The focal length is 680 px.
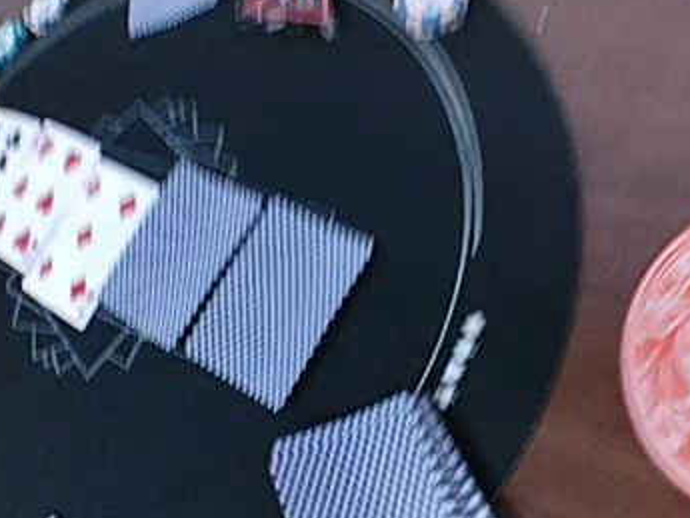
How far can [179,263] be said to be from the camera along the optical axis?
0.34 metres

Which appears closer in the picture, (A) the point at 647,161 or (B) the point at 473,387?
(B) the point at 473,387

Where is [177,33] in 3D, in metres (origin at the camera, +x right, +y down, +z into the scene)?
(-0.111, -0.145, 0.415)

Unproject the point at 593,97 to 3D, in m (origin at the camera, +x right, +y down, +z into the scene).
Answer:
(0.122, -0.083, 0.319)

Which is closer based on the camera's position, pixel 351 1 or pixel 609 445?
pixel 609 445

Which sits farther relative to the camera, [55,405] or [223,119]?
[223,119]

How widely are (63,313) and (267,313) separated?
0.12 metres

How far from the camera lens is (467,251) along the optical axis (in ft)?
0.99

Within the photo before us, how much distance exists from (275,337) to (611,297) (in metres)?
0.15

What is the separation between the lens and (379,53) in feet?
1.19

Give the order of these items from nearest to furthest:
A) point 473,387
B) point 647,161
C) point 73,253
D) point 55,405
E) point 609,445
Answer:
point 609,445
point 473,387
point 647,161
point 55,405
point 73,253

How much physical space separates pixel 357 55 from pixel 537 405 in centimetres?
21.2

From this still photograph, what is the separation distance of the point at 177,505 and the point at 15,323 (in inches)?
6.02

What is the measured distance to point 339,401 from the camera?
0.952 feet

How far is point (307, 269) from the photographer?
1.047 feet

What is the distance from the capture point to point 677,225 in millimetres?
281

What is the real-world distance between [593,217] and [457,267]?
67 mm

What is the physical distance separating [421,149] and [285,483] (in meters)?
0.17

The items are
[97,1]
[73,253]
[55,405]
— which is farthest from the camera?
[97,1]

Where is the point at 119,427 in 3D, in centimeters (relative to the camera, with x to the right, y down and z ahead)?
(-11.3, 7.9, 31.6)

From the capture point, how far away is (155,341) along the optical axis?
328 mm

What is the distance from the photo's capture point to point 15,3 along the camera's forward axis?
1.649 feet

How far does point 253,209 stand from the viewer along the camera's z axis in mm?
340
